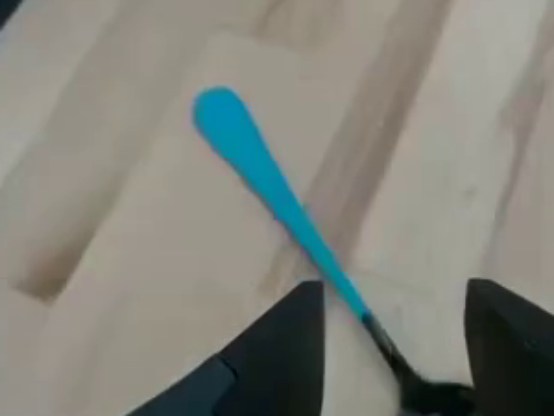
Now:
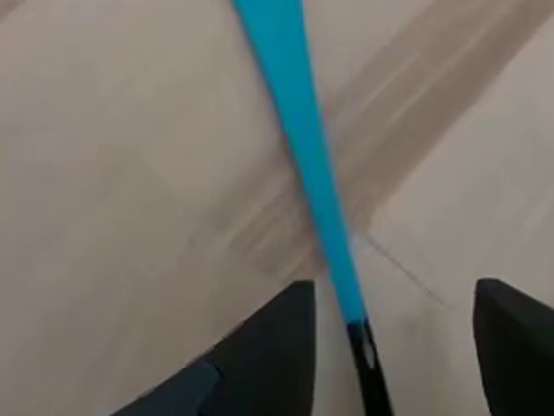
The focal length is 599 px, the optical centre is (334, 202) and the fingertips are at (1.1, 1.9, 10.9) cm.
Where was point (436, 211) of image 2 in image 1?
[391, 237]
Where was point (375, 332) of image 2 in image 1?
[380, 320]
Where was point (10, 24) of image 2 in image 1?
[111, 222]
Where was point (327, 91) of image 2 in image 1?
[302, 194]
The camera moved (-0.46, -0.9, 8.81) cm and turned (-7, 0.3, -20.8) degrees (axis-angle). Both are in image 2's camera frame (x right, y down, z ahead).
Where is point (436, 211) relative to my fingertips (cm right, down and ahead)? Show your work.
Same point in image 1: (391, 237)
Lens distortion: small
Corrected for the turn = (391, 237) rotated by (7, -0.3, 20.8) degrees = (385, 183)
Parallax in x = 385 - 436 = -51 px
Pixels from centre = 385 - 334 = 51 px
Depth = (focal length * move right - pixels from centre * move ahead) / parallax = (599 * (-0.46) - 51 * 8.81) / (-51) = (-275.54 - 449.31) / (-51) = -724.85 / (-51) = 14.2 cm
Right of the camera = (x - centre x) * depth / focal length = (436 - 334) * 14.2 / 599 = 2.4 cm
Down from the camera = (y - centre y) * depth / focal length = (211 - 202) * 14.2 / 599 = 0.2 cm
From the fingertips = (right, down, depth) - fingertips = (2.4, 0.2, 14.2) - (1.1, 1.9, 10.9) = (1.3, -1.7, 3.3) cm
Between the fingers? no
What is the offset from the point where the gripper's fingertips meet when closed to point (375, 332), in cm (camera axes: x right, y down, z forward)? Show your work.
Same point in image 1: (380, 320)
Lens distortion: small
Corrected for the turn = (380, 320) rotated by (7, -0.3, 20.8) degrees = (345, 255)
Parallax in y = 255 - 332 = -77 px
Pixels from centre = 255 - 202 = 53 px
Depth = (focal length * move down - pixels from centre * move ahead) / parallax = (599 * (-0.9) - 53 * 8.81) / (-77) = (-539.1 - 466.93) / (-77) = -1006.03 / (-77) = 13.1 cm
Right of the camera = (x - centre x) * depth / focal length = (375 - 334) * 13.1 / 599 = 0.9 cm
Down from the camera = (y - centre y) * depth / focal length = (332 - 202) * 13.1 / 599 = 2.8 cm
From the fingertips = (right, down, depth) - fingertips = (0.9, 2.8, 13.1) - (1.1, 1.9, 10.9) = (-0.2, 0.9, 2.2) cm
Between the fingers? no
